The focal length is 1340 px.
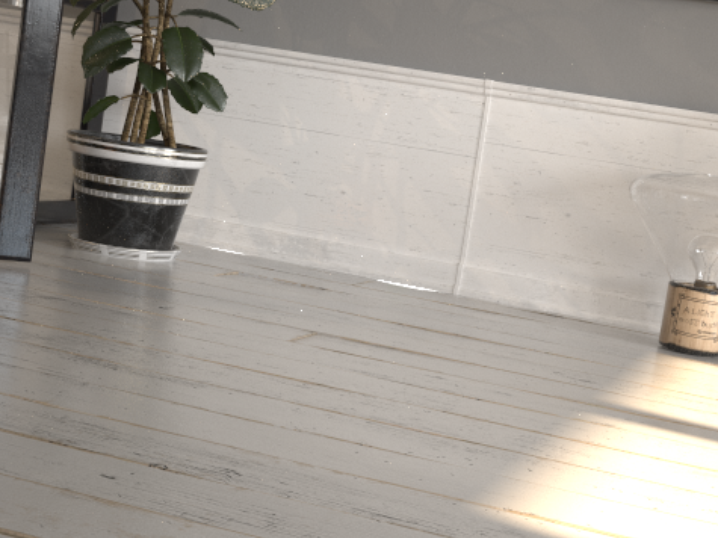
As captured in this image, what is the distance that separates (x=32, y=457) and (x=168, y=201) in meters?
1.87

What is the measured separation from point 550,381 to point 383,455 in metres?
0.80

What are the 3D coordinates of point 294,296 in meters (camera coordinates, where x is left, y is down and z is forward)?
(0.15, 0.07, 3.20)

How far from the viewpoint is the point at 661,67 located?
11.5 ft

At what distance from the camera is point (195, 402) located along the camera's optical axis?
79.1 inches

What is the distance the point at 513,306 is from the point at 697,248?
0.68 m

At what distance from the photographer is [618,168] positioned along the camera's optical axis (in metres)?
3.55

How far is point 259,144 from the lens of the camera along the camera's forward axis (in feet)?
12.8

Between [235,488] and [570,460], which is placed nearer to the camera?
[235,488]

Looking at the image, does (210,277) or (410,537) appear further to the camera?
(210,277)

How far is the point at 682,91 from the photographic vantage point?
348cm

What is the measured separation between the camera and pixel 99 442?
68.0 inches

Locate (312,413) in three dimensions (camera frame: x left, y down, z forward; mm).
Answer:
(69, 219, 2044)

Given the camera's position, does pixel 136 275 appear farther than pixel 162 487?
Yes

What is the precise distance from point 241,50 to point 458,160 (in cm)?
72

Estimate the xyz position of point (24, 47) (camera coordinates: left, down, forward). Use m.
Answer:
(0.72, -0.48, 2.99)

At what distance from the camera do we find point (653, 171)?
351 cm

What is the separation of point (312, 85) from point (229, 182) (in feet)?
1.25

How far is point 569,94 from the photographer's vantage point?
3.56 meters

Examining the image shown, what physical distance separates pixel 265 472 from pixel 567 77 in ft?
7.06

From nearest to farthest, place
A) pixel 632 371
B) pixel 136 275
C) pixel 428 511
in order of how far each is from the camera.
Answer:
pixel 428 511 → pixel 632 371 → pixel 136 275

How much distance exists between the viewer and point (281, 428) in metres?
1.93

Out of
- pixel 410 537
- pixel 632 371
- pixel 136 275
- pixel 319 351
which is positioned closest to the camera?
pixel 410 537
